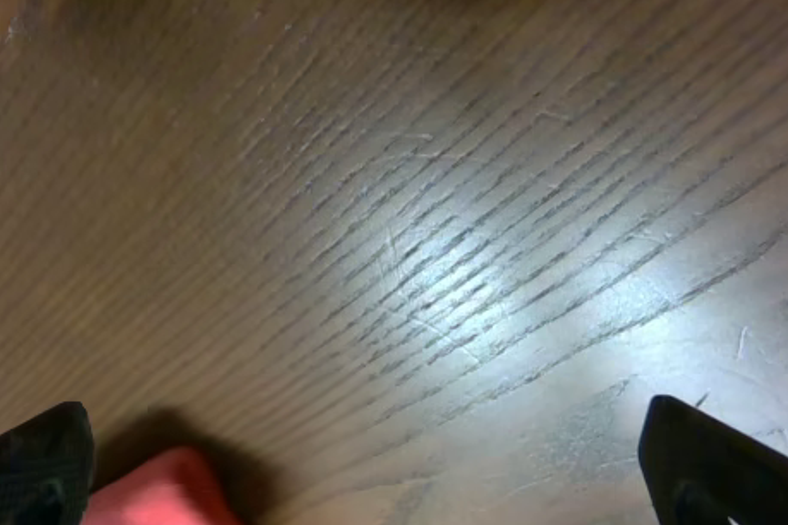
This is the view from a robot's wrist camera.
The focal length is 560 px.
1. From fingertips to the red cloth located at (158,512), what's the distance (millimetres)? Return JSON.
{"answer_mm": 147}
